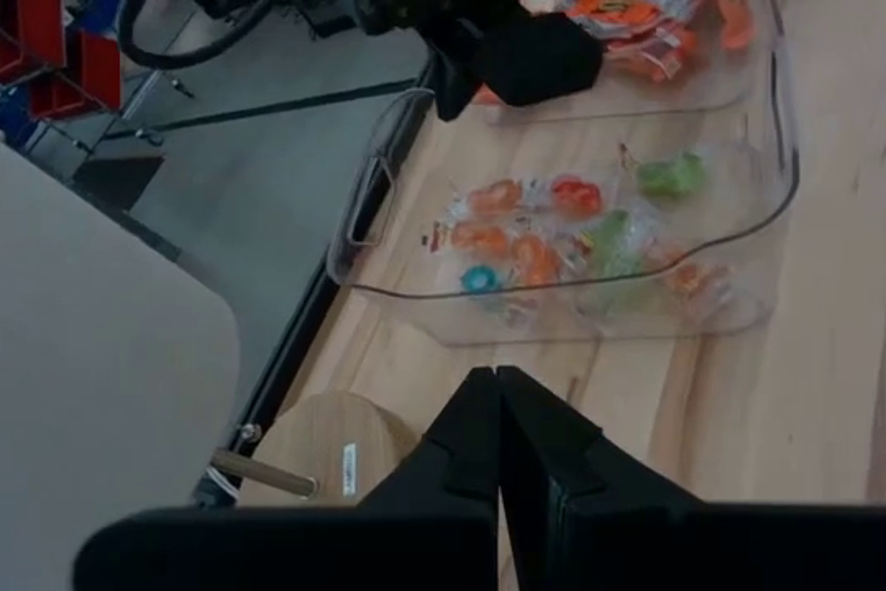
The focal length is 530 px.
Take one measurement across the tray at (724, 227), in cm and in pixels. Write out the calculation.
Actual span ≈ 35.1 cm
Opposite edges: (347, 285), (798, 163)
Apparent span = √((798 - 347)² + (285 - 163)²) = 467 px
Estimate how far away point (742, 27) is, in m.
0.379
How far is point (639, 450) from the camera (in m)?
0.290
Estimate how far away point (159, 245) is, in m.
2.592
